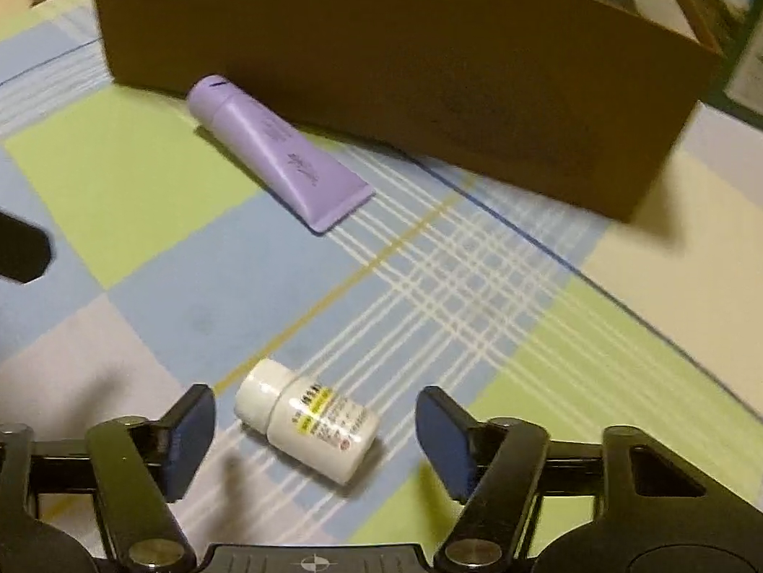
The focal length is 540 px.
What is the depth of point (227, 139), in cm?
27.3
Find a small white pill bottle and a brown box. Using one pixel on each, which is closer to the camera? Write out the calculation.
Small white pill bottle: pixel (313, 424), depth ~ 17.0 cm
Brown box: pixel (389, 0), depth ~ 22.7 cm
Comparison: 17.0 < 22.7
Closer: small white pill bottle
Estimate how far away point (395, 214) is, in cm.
26.8
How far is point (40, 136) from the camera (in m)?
0.293
